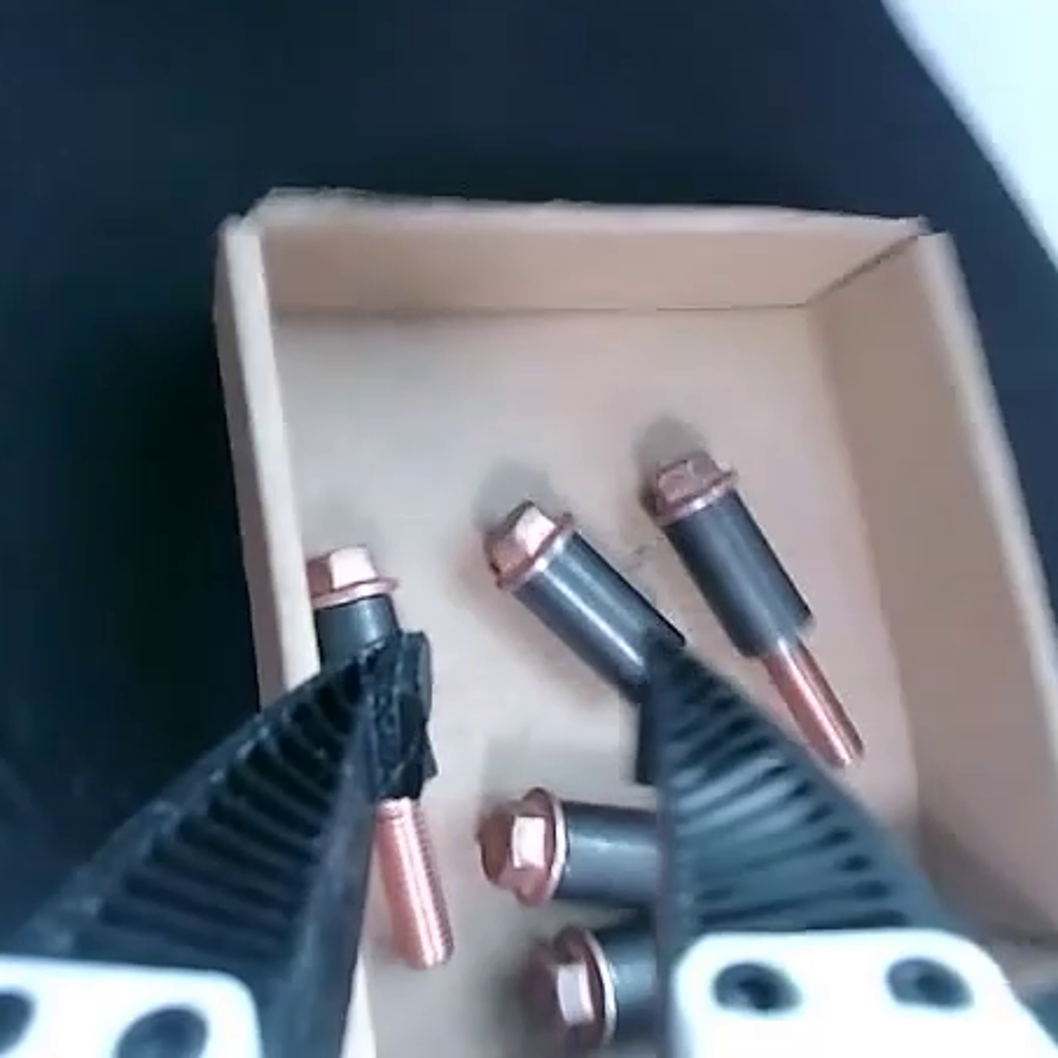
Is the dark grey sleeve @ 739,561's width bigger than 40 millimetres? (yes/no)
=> no
